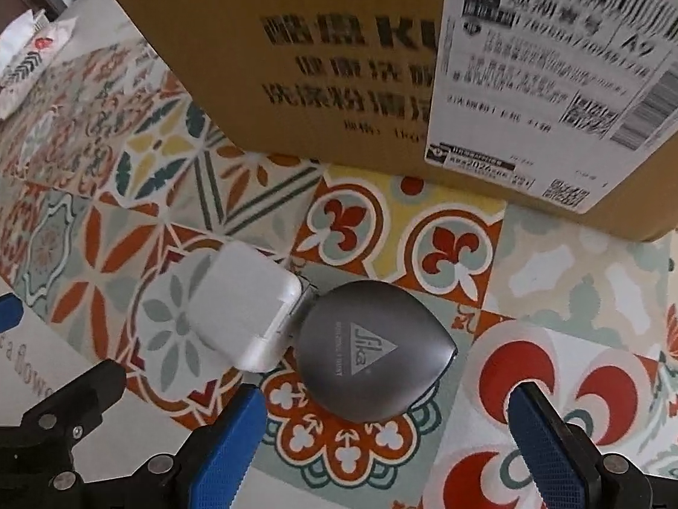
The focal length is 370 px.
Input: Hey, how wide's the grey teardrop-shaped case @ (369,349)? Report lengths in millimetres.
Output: 52 mm
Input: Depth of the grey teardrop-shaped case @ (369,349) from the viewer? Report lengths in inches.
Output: 5.1 in
